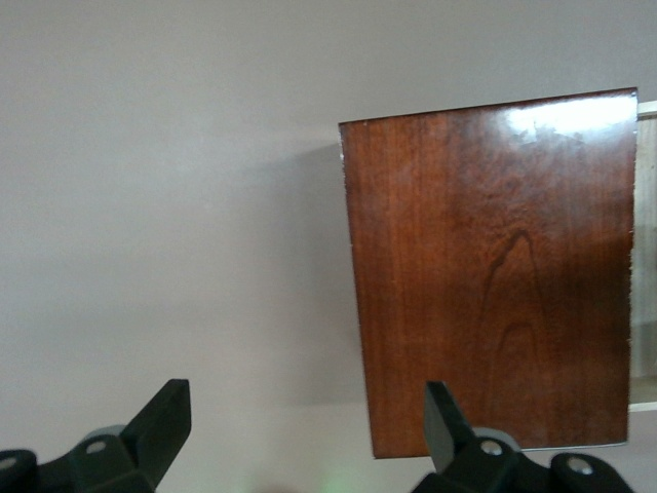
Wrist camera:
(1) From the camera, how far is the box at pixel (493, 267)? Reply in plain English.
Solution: Approximately 37.2 centimeters.
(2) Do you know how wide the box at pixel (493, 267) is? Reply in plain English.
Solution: Maybe 25.4 centimeters.
